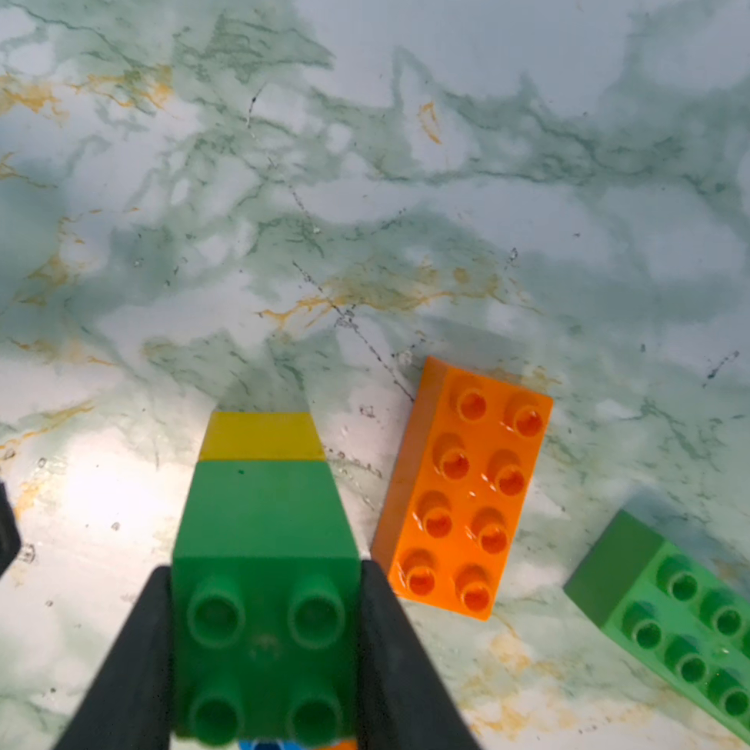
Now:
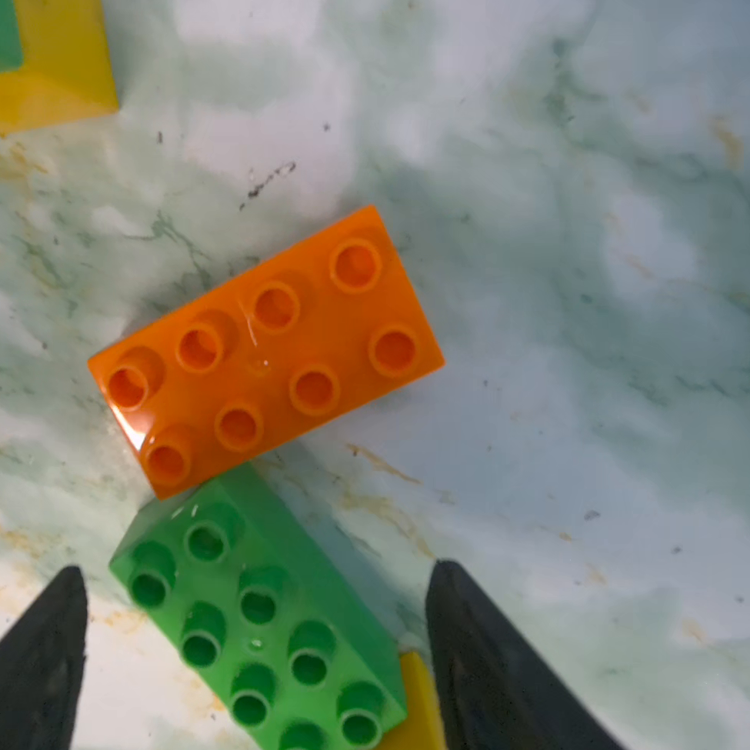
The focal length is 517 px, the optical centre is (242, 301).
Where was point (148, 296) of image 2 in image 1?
[641, 459]
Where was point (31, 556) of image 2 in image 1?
[557, 679]
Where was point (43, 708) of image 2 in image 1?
on the gripper
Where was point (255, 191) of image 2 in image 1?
[712, 374]
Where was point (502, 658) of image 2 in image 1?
on the gripper
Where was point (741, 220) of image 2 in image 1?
out of view
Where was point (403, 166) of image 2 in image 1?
out of view
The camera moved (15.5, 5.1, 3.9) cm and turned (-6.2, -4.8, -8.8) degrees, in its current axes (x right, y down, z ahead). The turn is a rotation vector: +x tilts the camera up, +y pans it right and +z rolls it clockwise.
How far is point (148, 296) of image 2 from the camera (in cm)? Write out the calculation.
In image 1: (641, 459)
Lens distortion: small, but non-square pixels can throw off triangulation
Estimated depth ≈ 12.0 cm
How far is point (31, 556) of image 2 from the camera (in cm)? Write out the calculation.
In image 1: (557, 679)
Lens distortion: small, but non-square pixels can throw off triangulation
Estimated depth ≈ 13.4 cm
